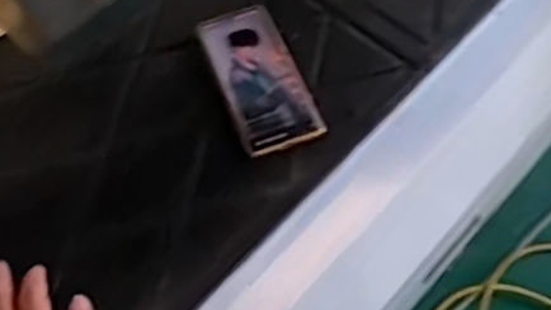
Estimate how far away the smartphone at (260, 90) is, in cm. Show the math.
Edges: (233, 12), (289, 147)
Actual size across the view ≈ 14.5 cm
Apparent size = √((289 - 233)² + (147 - 12)²) = 146 px
Focal length ≈ 740 px
Distance from the camera = focal length · actual size / apparent size = 740 · 14.5 / 146 = 73.5 cm
